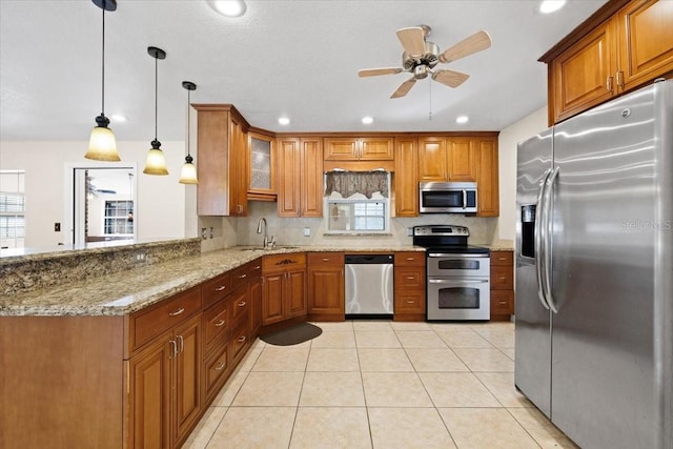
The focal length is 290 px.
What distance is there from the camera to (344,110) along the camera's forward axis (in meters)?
3.22

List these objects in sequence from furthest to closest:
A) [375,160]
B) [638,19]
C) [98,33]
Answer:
[375,160] > [98,33] > [638,19]

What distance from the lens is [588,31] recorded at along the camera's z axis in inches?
71.5

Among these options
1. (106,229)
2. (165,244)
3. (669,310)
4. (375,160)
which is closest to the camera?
(669,310)

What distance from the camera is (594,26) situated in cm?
177

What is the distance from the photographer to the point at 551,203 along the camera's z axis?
1.63 meters

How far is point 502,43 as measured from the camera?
2025 millimetres

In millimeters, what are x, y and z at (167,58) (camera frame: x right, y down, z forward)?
(-1272, -1252, 2203)

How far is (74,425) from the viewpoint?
116 cm

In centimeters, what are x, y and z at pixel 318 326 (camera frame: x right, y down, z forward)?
(-22, 122, 351)

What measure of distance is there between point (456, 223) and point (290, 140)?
263 centimetres

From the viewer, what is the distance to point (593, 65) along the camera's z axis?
1813 mm

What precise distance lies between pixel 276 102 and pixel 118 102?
168 cm

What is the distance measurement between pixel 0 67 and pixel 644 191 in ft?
14.3

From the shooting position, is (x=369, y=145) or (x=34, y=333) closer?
(x=34, y=333)

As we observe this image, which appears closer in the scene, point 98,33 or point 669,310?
point 669,310

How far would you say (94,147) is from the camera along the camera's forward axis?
68.9 inches

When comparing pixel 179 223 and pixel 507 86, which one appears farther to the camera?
pixel 179 223

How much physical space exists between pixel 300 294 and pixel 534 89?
128 inches

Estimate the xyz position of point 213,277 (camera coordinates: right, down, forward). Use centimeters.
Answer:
(-80, 34, 191)

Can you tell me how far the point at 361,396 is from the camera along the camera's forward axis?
2.06 metres

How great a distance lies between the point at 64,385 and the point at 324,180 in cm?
327

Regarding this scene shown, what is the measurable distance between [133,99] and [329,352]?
3223mm
